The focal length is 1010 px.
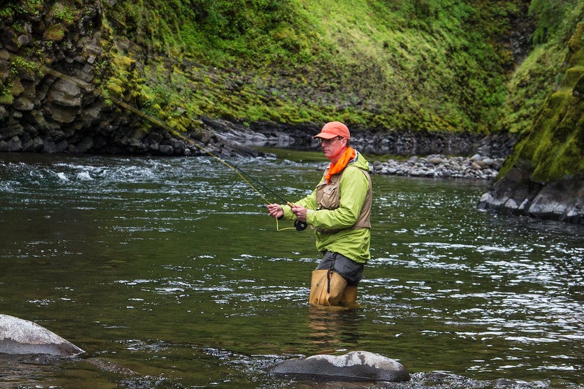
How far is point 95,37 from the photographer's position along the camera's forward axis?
82.4 ft

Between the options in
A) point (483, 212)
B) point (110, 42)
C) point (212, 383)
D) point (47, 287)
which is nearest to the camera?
point (212, 383)

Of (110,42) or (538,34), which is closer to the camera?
(110,42)

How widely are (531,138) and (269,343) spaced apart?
13288mm

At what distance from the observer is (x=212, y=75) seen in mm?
31193

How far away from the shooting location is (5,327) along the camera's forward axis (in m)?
6.46

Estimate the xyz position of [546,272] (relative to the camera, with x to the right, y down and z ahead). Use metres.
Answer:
(2.85, 0.86, 11.84)

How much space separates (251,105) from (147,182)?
13040 millimetres

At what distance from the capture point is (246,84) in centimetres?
3224

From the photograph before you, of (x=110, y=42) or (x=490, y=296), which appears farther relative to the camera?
(x=110, y=42)

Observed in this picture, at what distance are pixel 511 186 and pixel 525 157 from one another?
25.0 inches

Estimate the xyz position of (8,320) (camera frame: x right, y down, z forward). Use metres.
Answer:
(-1.87, 0.83, 6.52)

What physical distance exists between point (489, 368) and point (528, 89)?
2957 cm

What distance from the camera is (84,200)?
50.0 ft

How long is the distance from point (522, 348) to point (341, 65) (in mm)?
28579

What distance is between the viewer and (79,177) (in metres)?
18.5

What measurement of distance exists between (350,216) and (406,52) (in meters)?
32.0

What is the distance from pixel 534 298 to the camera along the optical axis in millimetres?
10058

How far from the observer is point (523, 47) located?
45.3 metres

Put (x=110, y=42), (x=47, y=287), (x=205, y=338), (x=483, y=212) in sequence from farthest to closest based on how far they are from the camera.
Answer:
(x=110, y=42) > (x=483, y=212) > (x=47, y=287) > (x=205, y=338)

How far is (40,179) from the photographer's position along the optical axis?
58.2 feet

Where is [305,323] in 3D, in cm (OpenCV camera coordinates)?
(10, 103, 817)

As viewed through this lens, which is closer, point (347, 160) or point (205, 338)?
point (205, 338)
